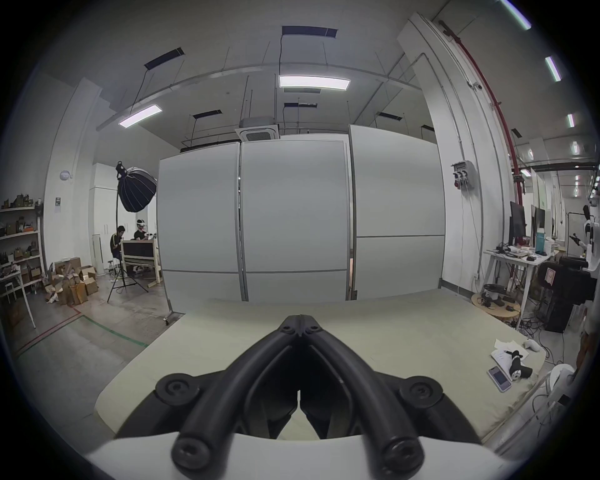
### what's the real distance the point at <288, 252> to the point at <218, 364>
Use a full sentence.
The point at <288, 252> and the point at <218, 364> sit about 111 centimetres from each other.

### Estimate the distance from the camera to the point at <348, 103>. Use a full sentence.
The point at <348, 103> is at a depth of 528 centimetres.

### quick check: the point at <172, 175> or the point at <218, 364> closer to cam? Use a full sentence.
Looking at the point at <172, 175> and the point at <218, 364>, what sits nearer the lens is the point at <218, 364>.

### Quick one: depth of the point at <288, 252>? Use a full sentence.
The range from the camera to the point at <288, 252> is 157 centimetres.

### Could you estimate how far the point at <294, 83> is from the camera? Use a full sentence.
The point at <294, 83> is at a depth of 229 centimetres.

